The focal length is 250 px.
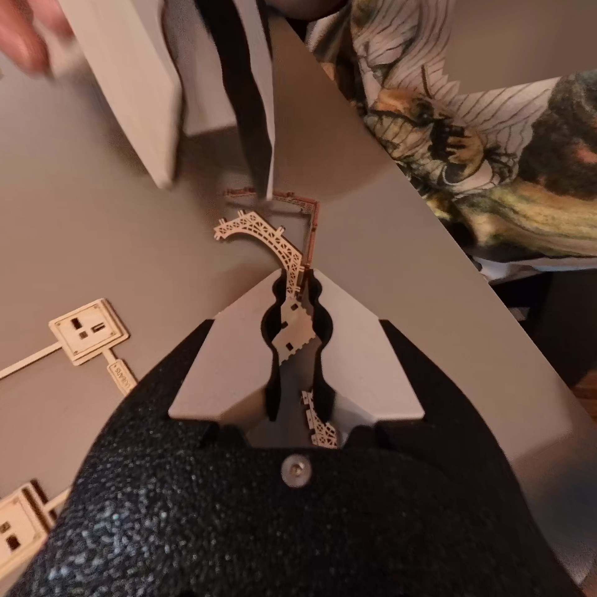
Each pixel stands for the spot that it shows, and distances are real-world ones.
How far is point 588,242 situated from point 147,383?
277 mm

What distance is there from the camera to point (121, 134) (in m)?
0.161

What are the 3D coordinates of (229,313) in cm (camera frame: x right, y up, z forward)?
(-2.8, -0.6, 9.9)

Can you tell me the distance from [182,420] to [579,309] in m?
0.426

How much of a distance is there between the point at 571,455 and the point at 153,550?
0.965ft

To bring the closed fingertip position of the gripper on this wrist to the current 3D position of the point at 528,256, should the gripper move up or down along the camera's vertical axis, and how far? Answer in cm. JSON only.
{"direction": "up", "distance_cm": 2.3}

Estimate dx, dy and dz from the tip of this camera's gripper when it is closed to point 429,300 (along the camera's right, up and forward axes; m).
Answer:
(0.104, -0.016, 0.045)

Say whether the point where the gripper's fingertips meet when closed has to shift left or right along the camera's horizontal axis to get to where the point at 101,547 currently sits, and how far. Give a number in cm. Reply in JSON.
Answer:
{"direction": "left", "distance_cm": 3.2}

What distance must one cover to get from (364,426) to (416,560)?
2.4 cm

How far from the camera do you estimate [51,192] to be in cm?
14.0

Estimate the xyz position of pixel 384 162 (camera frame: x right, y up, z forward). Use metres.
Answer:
(0.077, 0.122, 0.225)

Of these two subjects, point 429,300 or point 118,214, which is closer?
point 118,214

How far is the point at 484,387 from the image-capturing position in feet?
0.623

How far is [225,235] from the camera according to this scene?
0.515 feet

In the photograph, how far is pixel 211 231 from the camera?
0.162 metres

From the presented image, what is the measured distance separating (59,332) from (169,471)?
115mm

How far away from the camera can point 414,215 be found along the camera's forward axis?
218 millimetres

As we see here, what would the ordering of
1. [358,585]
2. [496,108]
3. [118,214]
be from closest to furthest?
[358,585] → [118,214] → [496,108]

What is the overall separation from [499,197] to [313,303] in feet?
0.615

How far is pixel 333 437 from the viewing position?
14.7cm

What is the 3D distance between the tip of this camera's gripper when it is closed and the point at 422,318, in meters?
0.107

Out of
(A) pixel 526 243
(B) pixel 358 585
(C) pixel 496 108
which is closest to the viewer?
(B) pixel 358 585

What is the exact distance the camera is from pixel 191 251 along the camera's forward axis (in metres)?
0.154

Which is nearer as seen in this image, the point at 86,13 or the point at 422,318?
the point at 86,13

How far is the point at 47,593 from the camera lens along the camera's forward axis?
0.124 feet

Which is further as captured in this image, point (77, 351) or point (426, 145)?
point (426, 145)

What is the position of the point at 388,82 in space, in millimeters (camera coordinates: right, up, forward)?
(73, 176, 204)
